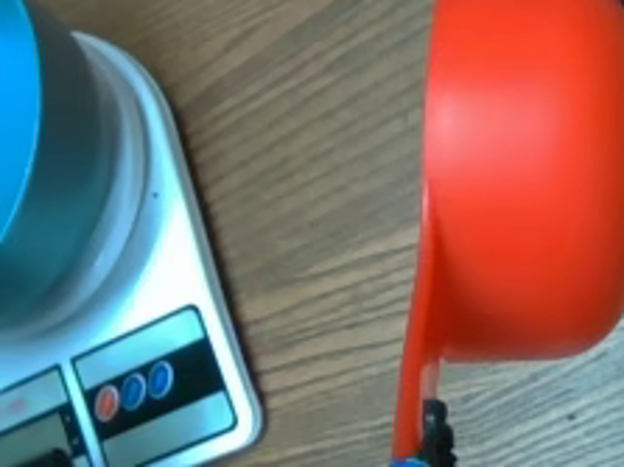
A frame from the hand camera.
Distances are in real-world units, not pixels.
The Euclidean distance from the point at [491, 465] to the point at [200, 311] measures 14 centimeters.
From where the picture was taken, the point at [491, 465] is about 34 centimeters away.
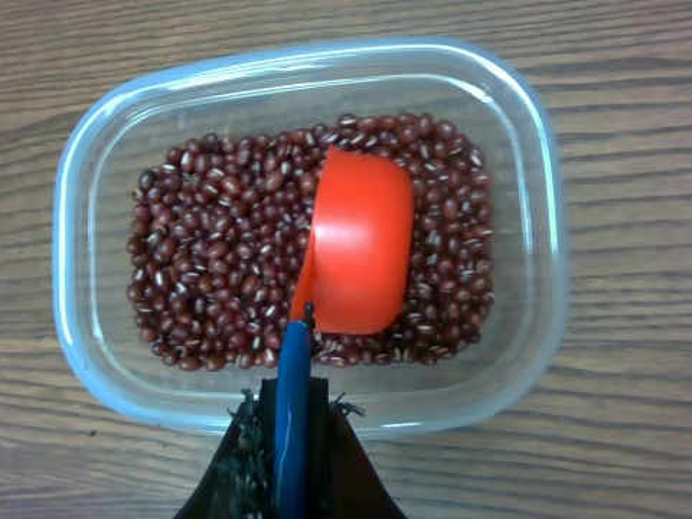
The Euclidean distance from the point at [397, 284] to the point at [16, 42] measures 25 centimeters.
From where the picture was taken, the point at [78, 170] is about 15 centimeters away.
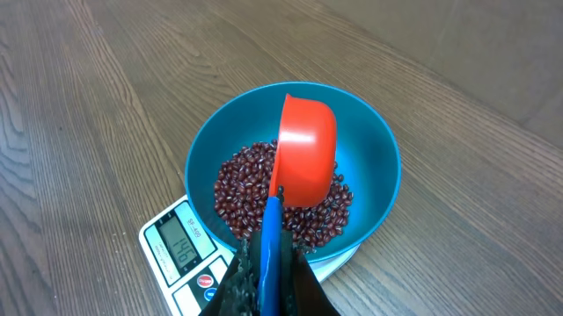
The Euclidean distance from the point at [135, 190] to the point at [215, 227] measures 18 centimeters.
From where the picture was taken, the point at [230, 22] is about 54 centimeters away.
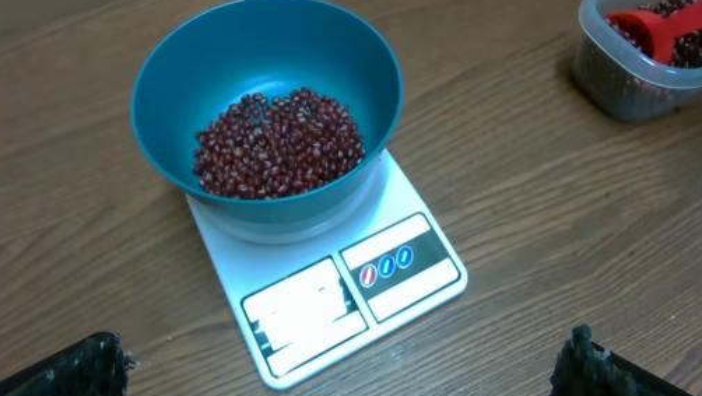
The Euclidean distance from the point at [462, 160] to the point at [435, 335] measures 15 centimeters.
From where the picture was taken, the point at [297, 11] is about 32 centimeters away.
